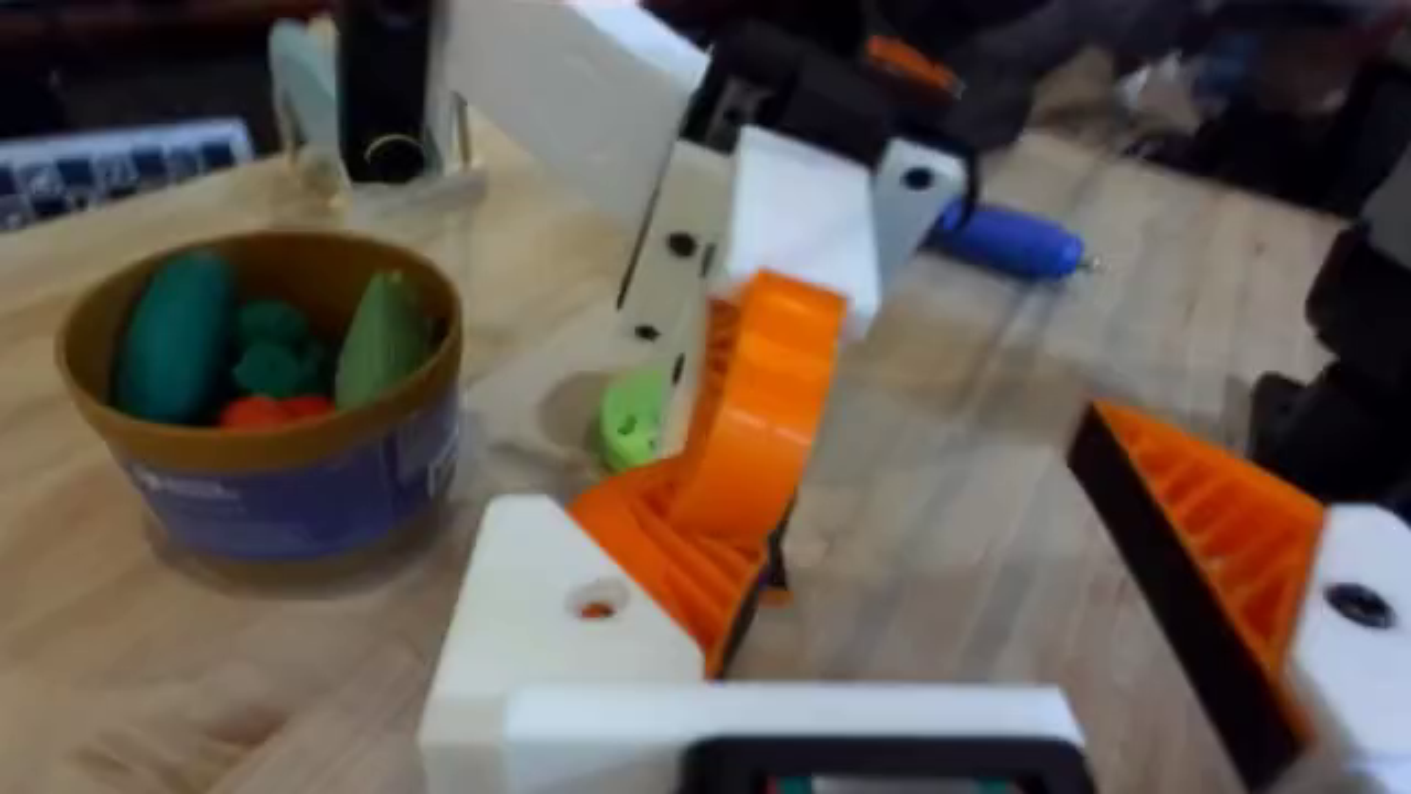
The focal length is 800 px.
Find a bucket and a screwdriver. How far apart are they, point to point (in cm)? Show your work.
Bucket: pixel (305, 492), depth ≈ 27.0 cm
Screwdriver: pixel (1010, 241), depth ≈ 60.5 cm
Offset across the image ≈ 39.8 cm
Depth offset = 60.5 - 27.0 = 33.5 cm
Distance = √(offset across the image² + depth offset²) = √(39.8² + 33.5²) = 52.0 cm
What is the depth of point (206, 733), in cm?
27.2
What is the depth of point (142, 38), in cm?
117.3
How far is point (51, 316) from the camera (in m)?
0.44
